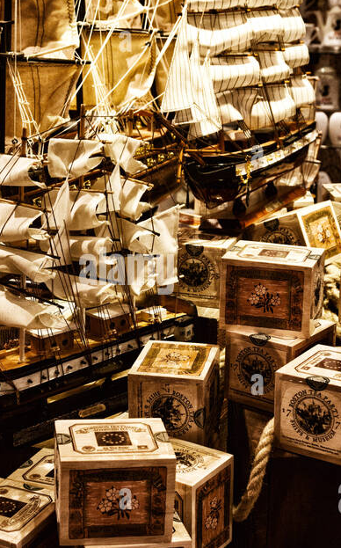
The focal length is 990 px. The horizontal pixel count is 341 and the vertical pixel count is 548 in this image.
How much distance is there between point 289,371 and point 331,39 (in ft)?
9.22

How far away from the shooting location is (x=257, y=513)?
96.7 inches

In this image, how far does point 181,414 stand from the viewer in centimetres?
240

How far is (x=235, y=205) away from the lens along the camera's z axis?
3.30m

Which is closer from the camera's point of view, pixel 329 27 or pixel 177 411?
pixel 177 411

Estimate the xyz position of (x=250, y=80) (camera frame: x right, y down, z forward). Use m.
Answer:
(0.29, -0.70, 3.62)

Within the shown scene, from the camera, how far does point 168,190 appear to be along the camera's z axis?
3233mm

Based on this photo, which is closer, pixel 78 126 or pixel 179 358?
pixel 179 358

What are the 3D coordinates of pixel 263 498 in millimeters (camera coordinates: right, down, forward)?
(229, 555, 2434)

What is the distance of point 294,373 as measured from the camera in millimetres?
2342

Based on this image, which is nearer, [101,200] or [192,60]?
[101,200]

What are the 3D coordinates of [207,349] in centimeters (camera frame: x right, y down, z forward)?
(10, 19, 253)

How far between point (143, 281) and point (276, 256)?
445mm

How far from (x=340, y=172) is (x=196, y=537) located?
10.5ft

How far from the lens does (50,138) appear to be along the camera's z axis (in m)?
2.86

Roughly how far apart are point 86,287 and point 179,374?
444 millimetres

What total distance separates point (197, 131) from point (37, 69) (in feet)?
2.20

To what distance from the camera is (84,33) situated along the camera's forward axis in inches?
130

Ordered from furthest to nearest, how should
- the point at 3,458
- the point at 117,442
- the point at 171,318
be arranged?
the point at 171,318, the point at 3,458, the point at 117,442

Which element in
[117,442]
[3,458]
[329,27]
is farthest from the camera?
[329,27]

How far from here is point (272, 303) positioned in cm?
257

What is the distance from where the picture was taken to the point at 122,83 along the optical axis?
11.2 feet

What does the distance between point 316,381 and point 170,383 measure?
1.15 feet
